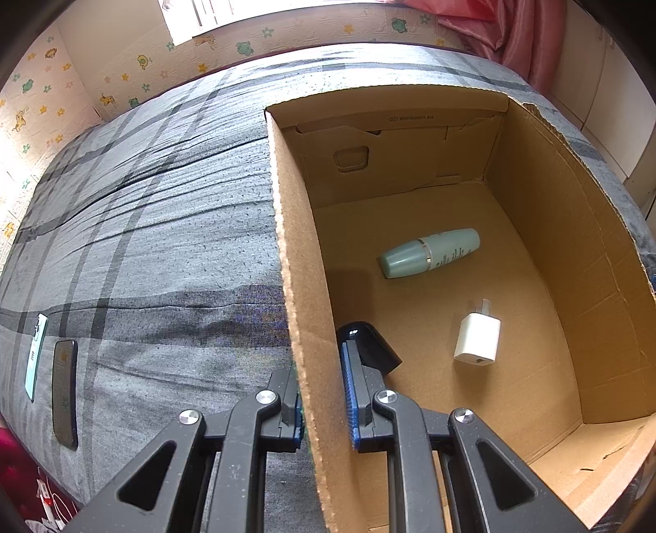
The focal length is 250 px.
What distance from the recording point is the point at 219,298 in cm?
21.1

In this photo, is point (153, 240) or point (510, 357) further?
point (153, 240)

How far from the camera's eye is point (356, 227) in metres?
0.221

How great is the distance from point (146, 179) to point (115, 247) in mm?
150

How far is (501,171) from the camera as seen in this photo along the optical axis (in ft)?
0.637

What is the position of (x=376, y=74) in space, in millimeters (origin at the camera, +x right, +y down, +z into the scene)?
(116, -457, 402)

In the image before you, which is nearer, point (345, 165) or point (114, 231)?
point (345, 165)

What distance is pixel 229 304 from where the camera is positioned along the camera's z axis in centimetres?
20.7

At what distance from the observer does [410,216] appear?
21.9cm

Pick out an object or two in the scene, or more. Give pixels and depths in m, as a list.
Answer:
- cardboard box (301, 287): 0.090 m
- black cap (369, 342): 0.151 m
- small white charger (477, 338): 0.141 m
- green bottle (431, 252): 0.175 m

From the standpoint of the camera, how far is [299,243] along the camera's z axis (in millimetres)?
104

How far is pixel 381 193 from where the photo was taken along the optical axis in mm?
231

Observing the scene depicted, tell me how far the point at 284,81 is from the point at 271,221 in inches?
17.18

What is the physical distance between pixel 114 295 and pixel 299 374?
29.8cm

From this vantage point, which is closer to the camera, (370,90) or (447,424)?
(447,424)

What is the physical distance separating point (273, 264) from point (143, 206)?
0.267m

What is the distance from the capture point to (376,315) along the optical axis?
0.185 metres

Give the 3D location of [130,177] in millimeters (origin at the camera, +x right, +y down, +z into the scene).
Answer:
(-380, -210, 358)
